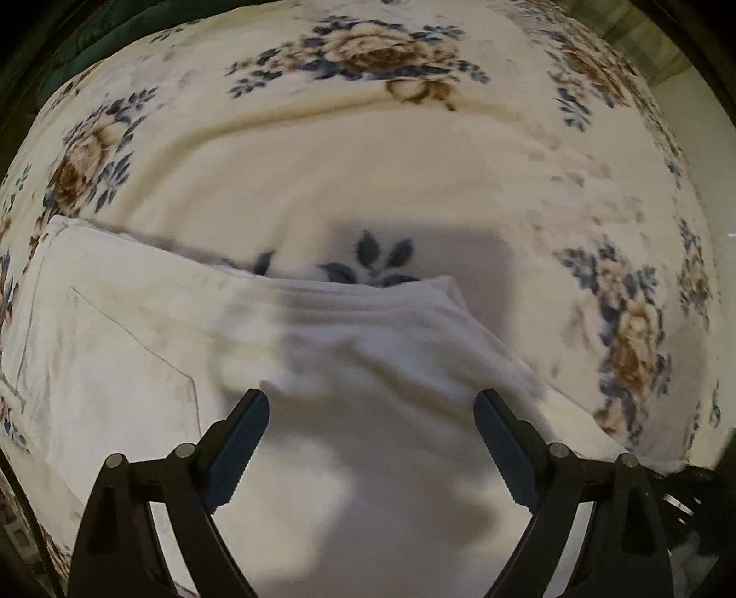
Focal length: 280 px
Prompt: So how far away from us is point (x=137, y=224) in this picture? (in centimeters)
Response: 13.4 cm

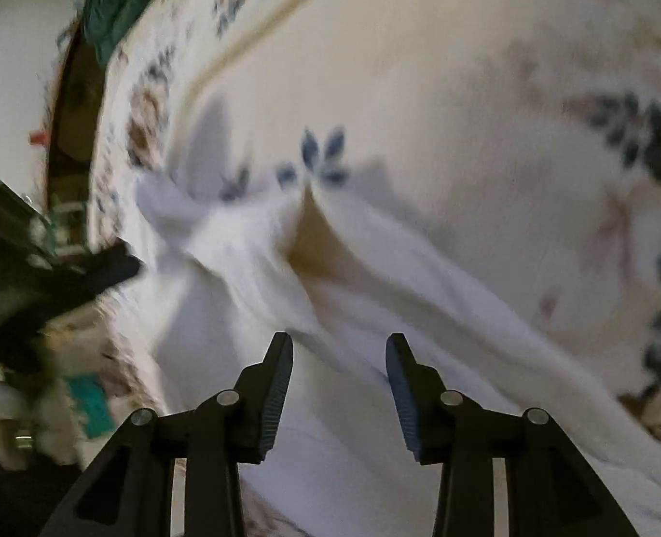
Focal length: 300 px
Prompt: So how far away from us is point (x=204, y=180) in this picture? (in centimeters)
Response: 21.9 cm

